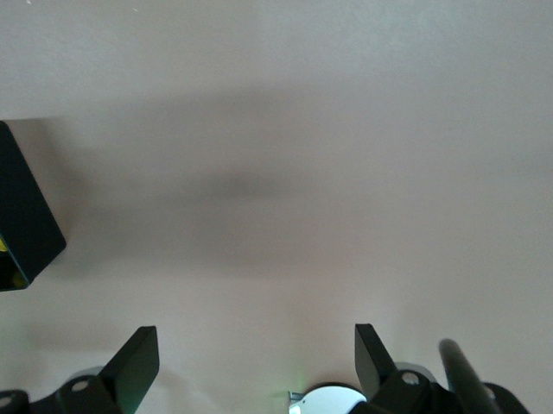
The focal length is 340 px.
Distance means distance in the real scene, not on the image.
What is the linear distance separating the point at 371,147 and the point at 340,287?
24.1cm

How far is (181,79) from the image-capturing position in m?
0.445

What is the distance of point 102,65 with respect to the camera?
44.7 centimetres

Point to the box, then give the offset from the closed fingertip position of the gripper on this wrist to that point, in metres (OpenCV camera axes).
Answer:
(22,216), offset (-0.368, -0.048, 0.324)

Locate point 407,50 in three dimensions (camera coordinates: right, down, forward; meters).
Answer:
(0.158, -0.194, 0.406)

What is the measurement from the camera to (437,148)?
17.75 inches

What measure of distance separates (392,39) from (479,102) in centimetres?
13.8

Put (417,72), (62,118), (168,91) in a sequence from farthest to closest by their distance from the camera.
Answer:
(62,118) > (168,91) > (417,72)

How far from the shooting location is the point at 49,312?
647 mm

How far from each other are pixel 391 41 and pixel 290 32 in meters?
0.124

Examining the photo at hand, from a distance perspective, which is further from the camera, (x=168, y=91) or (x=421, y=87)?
(x=168, y=91)

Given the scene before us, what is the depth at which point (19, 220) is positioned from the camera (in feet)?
1.580

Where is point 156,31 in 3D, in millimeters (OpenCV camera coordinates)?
(-156, -226, 423)

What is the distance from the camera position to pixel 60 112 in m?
0.480

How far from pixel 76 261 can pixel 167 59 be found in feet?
1.283

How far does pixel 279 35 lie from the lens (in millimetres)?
412

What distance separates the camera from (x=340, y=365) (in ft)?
2.081

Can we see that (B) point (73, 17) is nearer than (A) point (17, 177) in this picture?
Yes
